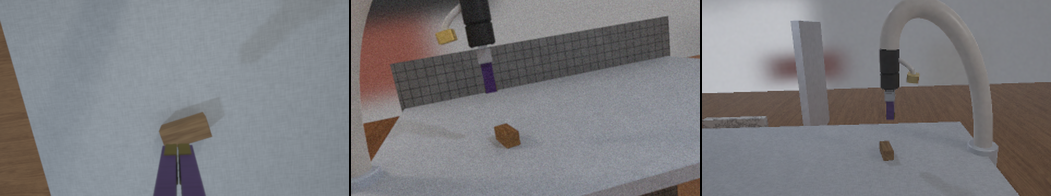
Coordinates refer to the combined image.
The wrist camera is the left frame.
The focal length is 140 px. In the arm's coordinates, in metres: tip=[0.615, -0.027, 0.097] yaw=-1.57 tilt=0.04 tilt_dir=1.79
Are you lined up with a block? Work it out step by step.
Block: pixel (186, 130)
Spot straight below the gripper: (179, 118)
Offset right in the picture ≈ 0.010 m
Offset up in the picture ≈ -0.009 m
Picture right, in the arm's axes = (cos(yaw), sin(yaw)) = (cos(-1.57), sin(-1.57)) = (0.001, -1.000)
Picture up, in the arm's axes = (-sin(yaw), cos(yaw)) = (1.000, 0.001)
Move = offset right × picture right + offset up × picture up = 0.010 × (0.001, -1.000) + (-0.009) × (1.000, 0.001) = (-0.009, -0.010) m
Goal = tip + move = (0.615, -0.027) + (-0.009, -0.010) = (0.606, -0.037) m
Distance to move = √((-0.009)² + (-0.010)²) = 0.013 m
Lined up (within 0.02 m)? 0.013 < 0.02, so yes
